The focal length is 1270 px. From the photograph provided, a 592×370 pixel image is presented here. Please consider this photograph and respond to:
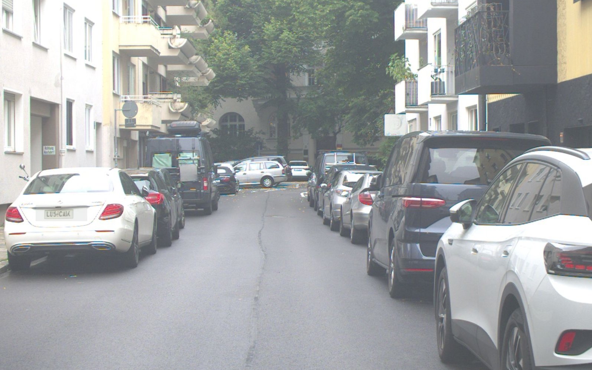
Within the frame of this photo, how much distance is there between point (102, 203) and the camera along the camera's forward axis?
1761 cm

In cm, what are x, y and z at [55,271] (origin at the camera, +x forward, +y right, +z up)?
(1848, -349, -125)

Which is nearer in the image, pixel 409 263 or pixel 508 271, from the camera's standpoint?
pixel 508 271

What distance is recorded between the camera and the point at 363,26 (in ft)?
178

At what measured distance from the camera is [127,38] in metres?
45.7

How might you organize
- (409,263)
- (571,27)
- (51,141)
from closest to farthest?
(409,263), (571,27), (51,141)

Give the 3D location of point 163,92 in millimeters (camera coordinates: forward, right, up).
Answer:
(55349, -5773, 3996)

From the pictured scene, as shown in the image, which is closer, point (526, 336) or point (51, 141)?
point (526, 336)

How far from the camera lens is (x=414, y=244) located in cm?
1383

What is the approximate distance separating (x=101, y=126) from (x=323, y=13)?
14840mm

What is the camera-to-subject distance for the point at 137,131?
158ft

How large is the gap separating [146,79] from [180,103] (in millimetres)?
3887

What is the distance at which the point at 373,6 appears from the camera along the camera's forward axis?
53.4 meters

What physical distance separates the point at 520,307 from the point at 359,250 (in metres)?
16.4

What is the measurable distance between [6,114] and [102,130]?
13624 millimetres

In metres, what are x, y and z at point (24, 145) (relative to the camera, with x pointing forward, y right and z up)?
(30.96, -6.62, 0.96)

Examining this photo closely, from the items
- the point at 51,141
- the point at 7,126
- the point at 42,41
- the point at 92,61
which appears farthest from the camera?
the point at 92,61

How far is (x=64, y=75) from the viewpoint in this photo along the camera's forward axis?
1373 inches

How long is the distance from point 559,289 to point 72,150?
30.8 m

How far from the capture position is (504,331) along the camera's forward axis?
7349mm

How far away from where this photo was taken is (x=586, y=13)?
22.8 m

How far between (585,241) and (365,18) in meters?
47.5

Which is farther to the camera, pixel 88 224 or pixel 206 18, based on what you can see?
pixel 206 18
